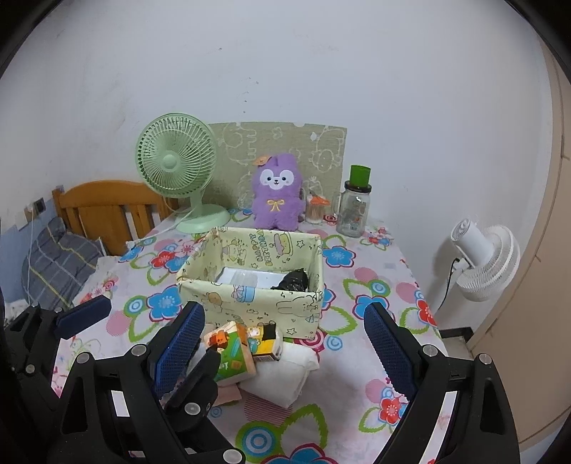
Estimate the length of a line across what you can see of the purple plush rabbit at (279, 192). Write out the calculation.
Physical size ≈ 12.4 cm
Opposite edges: (253, 192), (299, 192)
Apparent size = 299 - 253 = 46 px
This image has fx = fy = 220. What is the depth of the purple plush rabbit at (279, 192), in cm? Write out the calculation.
Distance from the camera = focal length * physical size / apparent size = 220 * 12.4 / 46 = 59.3 cm
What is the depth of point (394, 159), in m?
0.583
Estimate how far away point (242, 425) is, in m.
0.191
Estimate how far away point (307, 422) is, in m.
0.197
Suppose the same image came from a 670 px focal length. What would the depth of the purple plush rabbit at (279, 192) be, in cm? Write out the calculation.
Distance from the camera = focal length * physical size / apparent size = 670 * 12.4 / 46 = 180.6 cm
